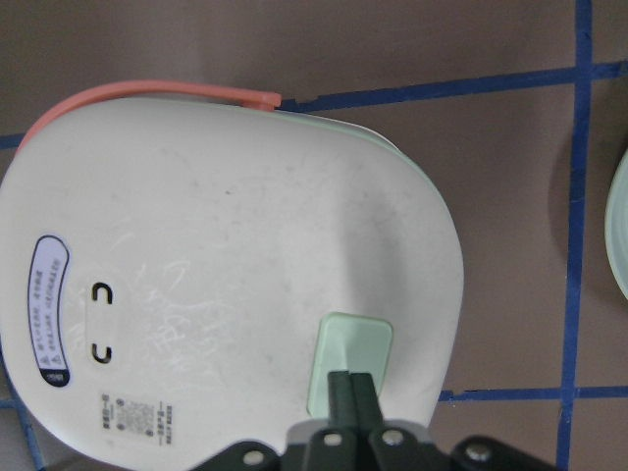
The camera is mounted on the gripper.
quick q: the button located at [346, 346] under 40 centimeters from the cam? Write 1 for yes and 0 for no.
1

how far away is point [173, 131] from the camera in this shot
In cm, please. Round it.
The estimated depth of point [173, 131] from the camera is 15 centimeters.

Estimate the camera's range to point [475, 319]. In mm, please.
Looking through the camera, point [475, 319] is about 345 millimeters away.

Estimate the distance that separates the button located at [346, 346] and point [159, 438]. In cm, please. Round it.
The 3D distance between the button located at [346, 346] and point [159, 438] comes to 9 centimeters.

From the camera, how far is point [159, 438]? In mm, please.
From where the picture was taken, point [159, 438] is about 180 millimeters away.

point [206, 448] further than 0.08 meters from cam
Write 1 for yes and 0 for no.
1

